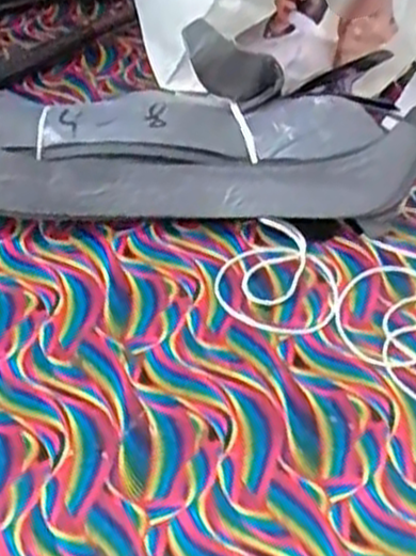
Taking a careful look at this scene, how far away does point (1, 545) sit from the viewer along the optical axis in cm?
36.0

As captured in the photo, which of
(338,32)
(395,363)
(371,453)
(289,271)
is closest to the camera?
(371,453)

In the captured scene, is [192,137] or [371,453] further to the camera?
[192,137]

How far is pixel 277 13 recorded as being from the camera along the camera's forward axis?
0.59 metres

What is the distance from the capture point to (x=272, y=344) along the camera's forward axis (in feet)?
1.49

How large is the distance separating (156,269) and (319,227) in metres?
0.11

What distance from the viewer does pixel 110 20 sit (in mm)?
766

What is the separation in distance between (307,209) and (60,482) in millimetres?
227

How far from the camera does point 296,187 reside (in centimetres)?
51.6

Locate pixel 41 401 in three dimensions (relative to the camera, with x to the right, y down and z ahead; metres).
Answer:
(-0.085, 0.063, 0.419)

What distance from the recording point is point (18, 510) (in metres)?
0.37

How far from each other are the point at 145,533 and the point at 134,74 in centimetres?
43.5

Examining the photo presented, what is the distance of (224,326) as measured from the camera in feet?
1.51

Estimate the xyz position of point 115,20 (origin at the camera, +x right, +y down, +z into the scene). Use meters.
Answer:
(-0.087, -0.242, 0.762)

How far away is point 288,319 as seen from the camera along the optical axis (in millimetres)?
465

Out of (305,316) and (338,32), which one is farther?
(338,32)

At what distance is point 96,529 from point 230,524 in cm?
5.9

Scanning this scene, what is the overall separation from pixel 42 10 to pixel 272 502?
0.58 m

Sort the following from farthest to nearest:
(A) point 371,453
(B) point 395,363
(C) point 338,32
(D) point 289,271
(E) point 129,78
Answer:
(E) point 129,78 → (C) point 338,32 → (D) point 289,271 → (B) point 395,363 → (A) point 371,453

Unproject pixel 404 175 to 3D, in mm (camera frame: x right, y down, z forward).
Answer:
(121, -63, 511)

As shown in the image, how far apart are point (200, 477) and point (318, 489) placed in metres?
0.05

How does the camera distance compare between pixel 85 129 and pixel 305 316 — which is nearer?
pixel 305 316

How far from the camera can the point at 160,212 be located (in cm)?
52.0
